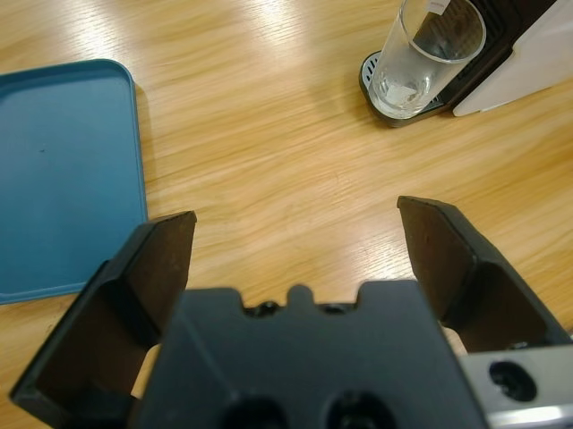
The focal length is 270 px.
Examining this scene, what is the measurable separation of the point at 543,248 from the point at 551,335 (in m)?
0.331

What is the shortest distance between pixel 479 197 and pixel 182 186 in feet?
1.066

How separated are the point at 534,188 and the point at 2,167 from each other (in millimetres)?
577

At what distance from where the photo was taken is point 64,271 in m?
0.247

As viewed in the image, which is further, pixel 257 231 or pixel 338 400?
pixel 257 231

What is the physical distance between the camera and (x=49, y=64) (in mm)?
282

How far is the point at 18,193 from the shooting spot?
0.255 meters

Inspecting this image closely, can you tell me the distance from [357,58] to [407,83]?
11.6cm

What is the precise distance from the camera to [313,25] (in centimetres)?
31.9

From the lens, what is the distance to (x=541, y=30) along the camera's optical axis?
7.32 inches

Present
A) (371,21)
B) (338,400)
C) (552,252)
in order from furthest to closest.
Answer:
(371,21) → (552,252) → (338,400)

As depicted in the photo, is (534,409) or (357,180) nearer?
(534,409)

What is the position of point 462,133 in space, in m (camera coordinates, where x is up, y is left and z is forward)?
(0.115, -0.199, 0.310)

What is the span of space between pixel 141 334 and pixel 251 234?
0.189 meters

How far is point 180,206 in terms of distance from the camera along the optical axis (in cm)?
26.9

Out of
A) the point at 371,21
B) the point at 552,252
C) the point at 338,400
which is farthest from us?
the point at 371,21

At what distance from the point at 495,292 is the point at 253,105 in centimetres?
29.0

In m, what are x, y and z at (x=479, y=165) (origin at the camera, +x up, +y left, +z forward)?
(0.076, -0.215, 0.305)

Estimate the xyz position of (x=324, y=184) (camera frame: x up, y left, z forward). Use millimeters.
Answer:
(51, -34, 286)

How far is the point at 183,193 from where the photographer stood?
0.890 ft

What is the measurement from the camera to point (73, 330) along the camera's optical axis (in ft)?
0.199

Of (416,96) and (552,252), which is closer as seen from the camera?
(416,96)

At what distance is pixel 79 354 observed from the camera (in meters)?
0.062
